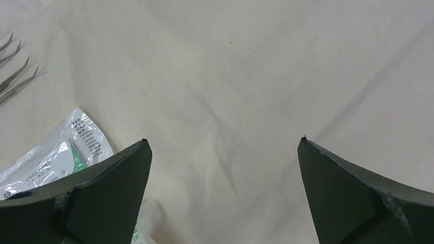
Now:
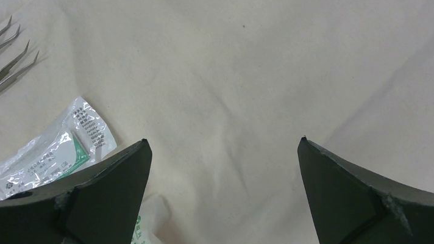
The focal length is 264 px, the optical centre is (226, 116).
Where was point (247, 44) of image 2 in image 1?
[235, 59]
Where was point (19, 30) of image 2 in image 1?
[19, 46]
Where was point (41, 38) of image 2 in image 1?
[40, 53]
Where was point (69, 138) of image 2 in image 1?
[67, 148]
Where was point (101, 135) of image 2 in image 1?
[98, 144]
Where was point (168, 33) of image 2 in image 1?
[161, 48]
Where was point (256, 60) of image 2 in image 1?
[243, 73]
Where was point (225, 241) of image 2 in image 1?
[217, 242]
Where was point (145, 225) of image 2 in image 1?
[141, 228]
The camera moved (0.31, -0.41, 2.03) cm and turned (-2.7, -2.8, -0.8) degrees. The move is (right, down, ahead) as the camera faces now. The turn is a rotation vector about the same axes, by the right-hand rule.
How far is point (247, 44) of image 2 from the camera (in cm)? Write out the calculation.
Same point in image 1: (235, 59)
Lens distortion: small
Without the rotation = (235, 59) rotated by (2.7, 2.8, 0.8) degrees = (249, 46)
Shift in x = 249 - 247 = 2 px, too small to triangulate
Estimated depth ≈ 25.9 cm
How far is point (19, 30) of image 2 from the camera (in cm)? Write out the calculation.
Same point in image 1: (19, 46)
Lens distortion: small
Without the rotation = (19, 46) rotated by (2.7, 2.8, 0.8) degrees = (38, 33)
Shift in x = 38 - 19 = 19 px
Pixels from centre = 38 - 226 = -188 px
Depth = (focal length · move right - pixels from centre · move ahead) / shift = (264 · 0.31 - (-188) · 2.03) / 19 = (81.84 - (-381.64)) / 19 = 463.48 / 19 = 24.4 cm
